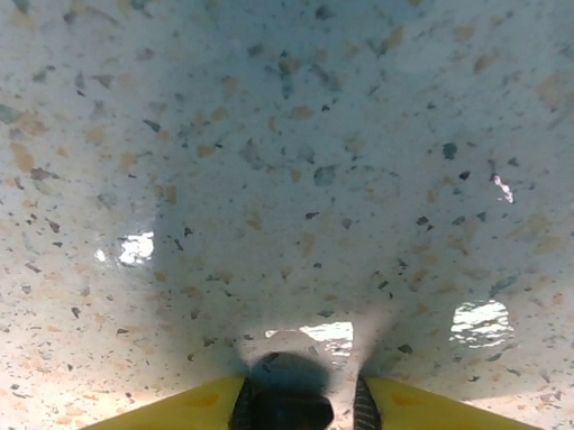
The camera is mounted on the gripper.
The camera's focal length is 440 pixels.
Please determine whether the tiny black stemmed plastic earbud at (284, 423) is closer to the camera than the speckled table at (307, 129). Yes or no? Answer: No
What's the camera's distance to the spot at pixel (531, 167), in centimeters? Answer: 6.2
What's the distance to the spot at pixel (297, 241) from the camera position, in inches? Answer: 2.8
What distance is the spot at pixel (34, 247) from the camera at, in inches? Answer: 2.9
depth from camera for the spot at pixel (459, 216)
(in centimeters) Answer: 6.7
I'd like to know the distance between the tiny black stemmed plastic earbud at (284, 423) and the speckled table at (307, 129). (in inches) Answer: 2.2
